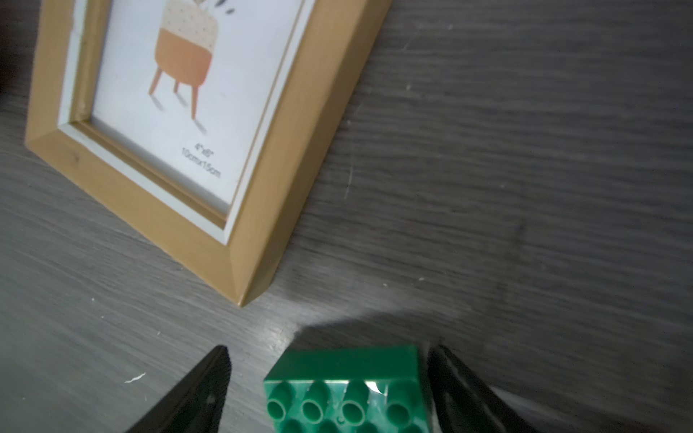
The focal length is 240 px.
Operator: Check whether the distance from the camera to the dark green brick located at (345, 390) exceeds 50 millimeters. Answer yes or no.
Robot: Yes.
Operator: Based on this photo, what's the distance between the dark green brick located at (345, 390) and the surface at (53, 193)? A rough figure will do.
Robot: Roughly 221 millimeters.
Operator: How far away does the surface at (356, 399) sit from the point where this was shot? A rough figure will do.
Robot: Roughly 85 millimeters.
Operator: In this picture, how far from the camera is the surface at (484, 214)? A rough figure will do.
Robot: Roughly 86 millimeters.
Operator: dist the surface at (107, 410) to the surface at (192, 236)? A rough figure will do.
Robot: Roughly 185 millimeters.
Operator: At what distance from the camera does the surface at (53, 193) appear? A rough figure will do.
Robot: Roughly 164 millimeters.
